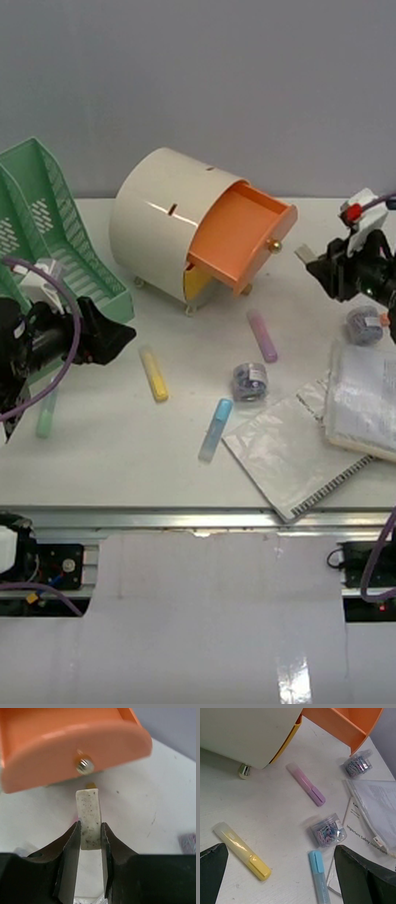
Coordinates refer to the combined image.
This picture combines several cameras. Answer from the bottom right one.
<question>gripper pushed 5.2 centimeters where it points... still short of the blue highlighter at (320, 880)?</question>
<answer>yes</answer>
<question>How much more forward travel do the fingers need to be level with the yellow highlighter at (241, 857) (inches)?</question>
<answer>3 inches</answer>
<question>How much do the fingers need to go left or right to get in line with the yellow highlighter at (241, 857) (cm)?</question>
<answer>7 centimeters left</answer>
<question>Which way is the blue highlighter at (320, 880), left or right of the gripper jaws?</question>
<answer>right</answer>
